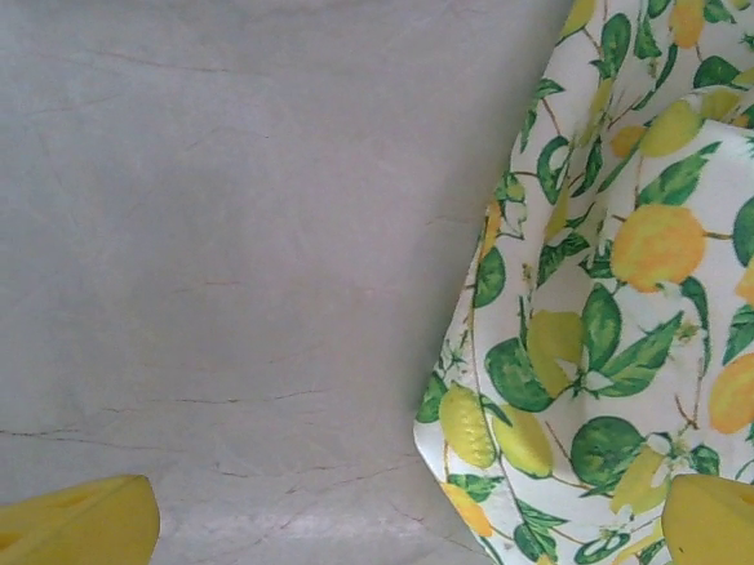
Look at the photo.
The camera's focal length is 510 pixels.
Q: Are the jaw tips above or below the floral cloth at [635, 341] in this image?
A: In the image, the jaw tips are below the floral cloth at [635, 341].
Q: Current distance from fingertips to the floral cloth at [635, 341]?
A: Around 7.5 centimeters to the floral cloth at [635, 341].
